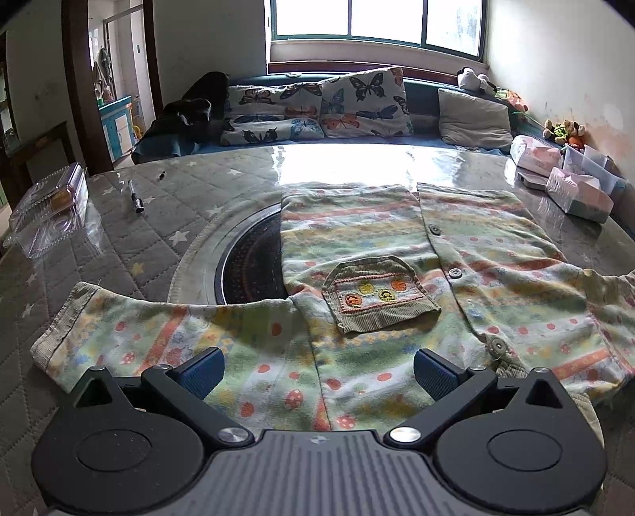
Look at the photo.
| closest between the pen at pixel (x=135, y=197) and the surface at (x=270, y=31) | The pen at pixel (x=135, y=197) |
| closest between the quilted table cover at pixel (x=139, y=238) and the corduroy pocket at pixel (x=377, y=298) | The corduroy pocket |
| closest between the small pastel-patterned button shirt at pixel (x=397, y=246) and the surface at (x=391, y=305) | The surface at (x=391, y=305) |
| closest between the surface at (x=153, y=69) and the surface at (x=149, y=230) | The surface at (x=149, y=230) |
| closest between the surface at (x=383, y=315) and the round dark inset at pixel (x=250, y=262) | The surface at (x=383, y=315) |
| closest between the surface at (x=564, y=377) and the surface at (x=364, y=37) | The surface at (x=564, y=377) |
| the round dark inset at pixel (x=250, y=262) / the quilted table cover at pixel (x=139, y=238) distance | 0.15 m |
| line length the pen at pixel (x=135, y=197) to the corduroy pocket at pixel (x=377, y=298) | 0.36 m |
